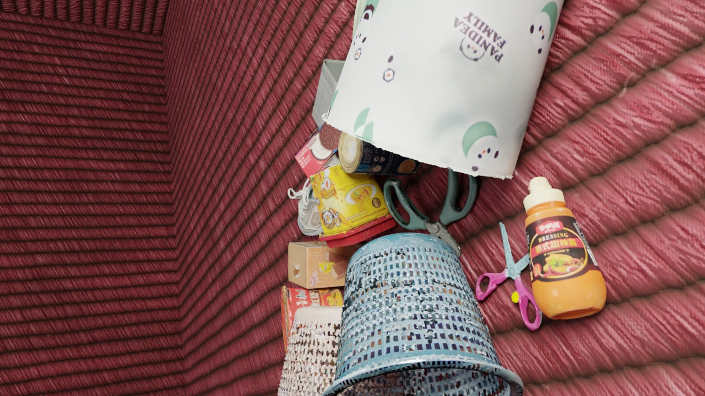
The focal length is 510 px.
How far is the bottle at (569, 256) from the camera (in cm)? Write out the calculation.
Opposite edges: (533, 178), (579, 317)
Actual span ≈ 15.1 cm
Apparent span = √((579 - 533)² + (317 - 178)²) = 146 px
Distance from the camera = focal length × actual span / apparent span = 510 × 15.1 / 146 = 52.7 cm
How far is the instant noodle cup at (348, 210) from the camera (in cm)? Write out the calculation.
Opposite edges: (329, 167), (362, 241)
Actual span ≈ 13.1 cm
Apparent span = √((362 - 329)² + (241 - 167)²) = 81 px
Distance from the camera = focal length × actual span / apparent span = 510 × 13.1 / 81 = 82.5 cm
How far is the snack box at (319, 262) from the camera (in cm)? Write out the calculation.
Opposite edges: (287, 264), (347, 264)
Actual span ≈ 11.6 cm
Apparent span = 347 - 287 = 60 px
Distance from the camera = focal length × actual span / apparent span = 510 × 11.6 / 60 = 98.6 cm
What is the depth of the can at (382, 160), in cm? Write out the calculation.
Opposite edges: (338, 142), (416, 172)
Actual span ≈ 12.5 cm
Apparent span = √((416 - 338)² + (172 - 142)²) = 84 px
Distance from the camera = focal length × actual span / apparent span = 510 × 12.5 / 84 = 75.9 cm
